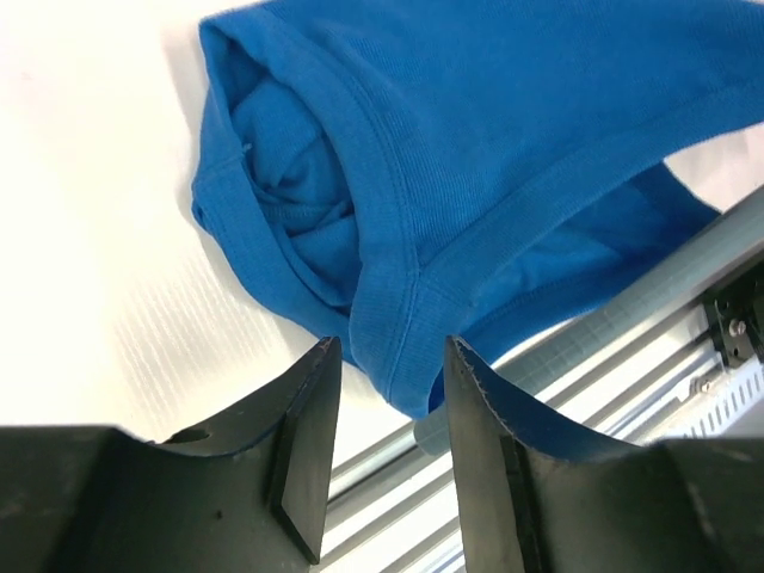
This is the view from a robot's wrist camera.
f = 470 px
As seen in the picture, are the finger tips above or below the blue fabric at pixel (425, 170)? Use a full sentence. The finger tips appear below the blue fabric at pixel (425, 170) in the picture.
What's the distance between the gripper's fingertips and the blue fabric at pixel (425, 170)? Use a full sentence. The gap between the jaw tips and the blue fabric at pixel (425, 170) is about 3.3 in.
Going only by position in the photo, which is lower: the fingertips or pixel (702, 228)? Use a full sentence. The fingertips are lower in the photo.
